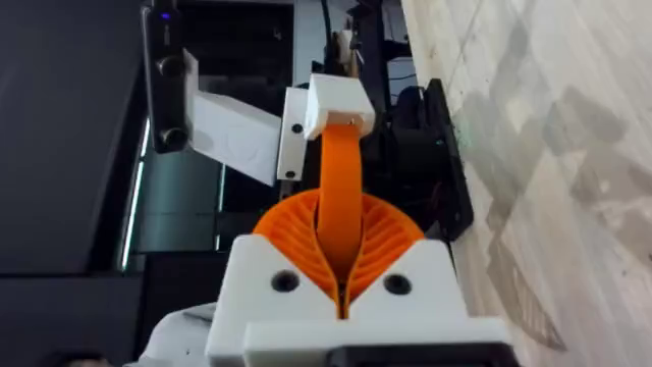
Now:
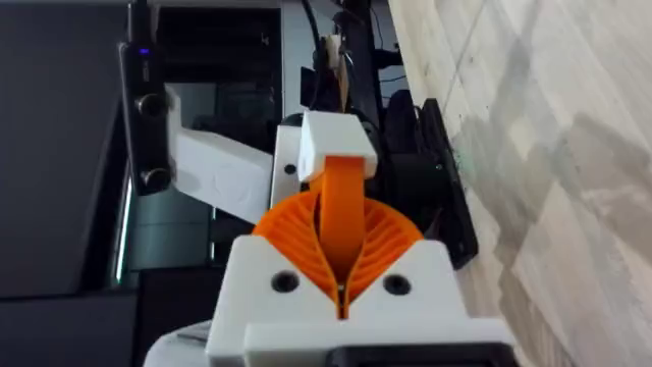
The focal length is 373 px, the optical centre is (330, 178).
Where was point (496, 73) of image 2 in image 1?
[497, 51]
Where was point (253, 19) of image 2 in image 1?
[266, 10]
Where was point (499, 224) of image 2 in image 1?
[492, 194]
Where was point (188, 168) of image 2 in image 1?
[204, 128]
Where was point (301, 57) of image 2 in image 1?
[312, 49]
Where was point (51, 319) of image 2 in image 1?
[60, 294]
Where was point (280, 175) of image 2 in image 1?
[288, 136]
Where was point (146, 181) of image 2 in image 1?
[164, 139]
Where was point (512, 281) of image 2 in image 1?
[501, 247]
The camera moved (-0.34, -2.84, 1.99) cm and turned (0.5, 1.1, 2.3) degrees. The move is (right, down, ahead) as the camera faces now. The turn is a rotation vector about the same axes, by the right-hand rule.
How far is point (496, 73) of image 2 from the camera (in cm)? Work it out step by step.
Match in image 1: (497, 51)
Lens distortion: small
Corrected for the turn = (497, 51) rotated by (-0.5, -1.1, -2.3) degrees = (483, 49)
Disparity in y = 49 - 73 = -24 px
Pixels from centre = 49 - 178 = -129 px
Depth = (focal length * move down - pixels from centre * move ahead) / disparity = (373 * (-2.84) - (-129) * 1.99) / (-24) = (-1059.32 - (-256.71)) / (-24) = -802.61 / (-24) = 33.4 cm
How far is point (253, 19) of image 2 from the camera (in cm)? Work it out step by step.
Match in image 1: (266, 10)
Lens distortion: small
Corrected for the turn = (266, 10) rotated by (-0.5, -1.1, -2.3) degrees = (252, 16)
Disparity in y = 16 - 19 = -3 px, too small to triangulate
Depth ~ 216.9 cm
